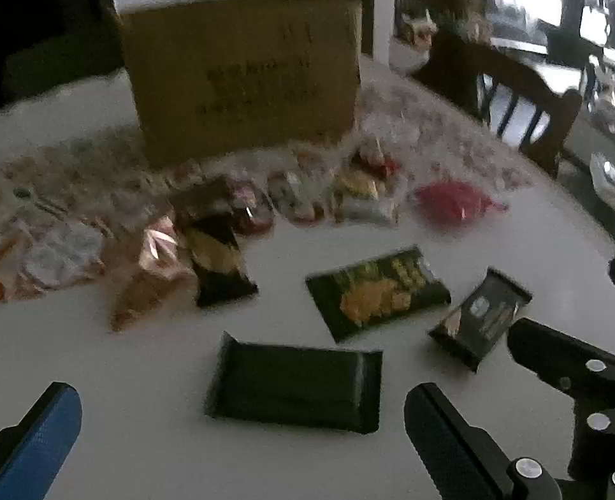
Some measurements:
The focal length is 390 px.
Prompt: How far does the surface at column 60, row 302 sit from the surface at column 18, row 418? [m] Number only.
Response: 0.094

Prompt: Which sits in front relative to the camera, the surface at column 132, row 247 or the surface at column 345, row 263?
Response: surface at column 132, row 247

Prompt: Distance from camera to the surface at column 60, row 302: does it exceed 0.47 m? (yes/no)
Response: no

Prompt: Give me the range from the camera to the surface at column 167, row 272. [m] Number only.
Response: 0.229

